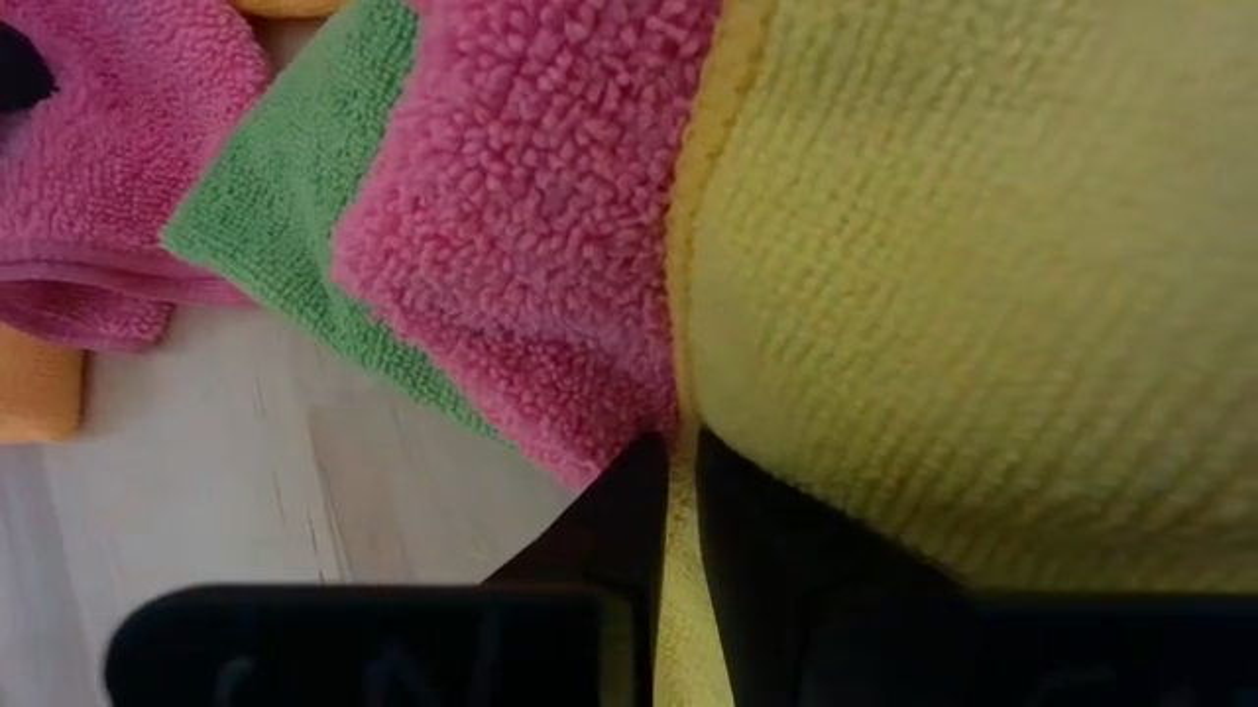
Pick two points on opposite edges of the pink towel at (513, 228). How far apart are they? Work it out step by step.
True span ~ 4.0 cm
Opposite edges: (349, 211), (663, 245)
Span in the image = sqrt((663 - 349)**2 + (245 - 211)**2) = 316 px
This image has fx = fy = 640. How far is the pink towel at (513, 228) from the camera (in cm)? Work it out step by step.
Distance = focal length * true span / span in the image = 640 * 4.0 / 316 = 8.1 cm
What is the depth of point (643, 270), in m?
0.09
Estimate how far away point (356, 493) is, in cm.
16.1
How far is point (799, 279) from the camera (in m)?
0.07
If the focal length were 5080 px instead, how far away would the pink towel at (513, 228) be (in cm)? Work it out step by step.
Distance = focal length * true span / span in the image = 5080 * 4.0 / 316 = 64.3 cm
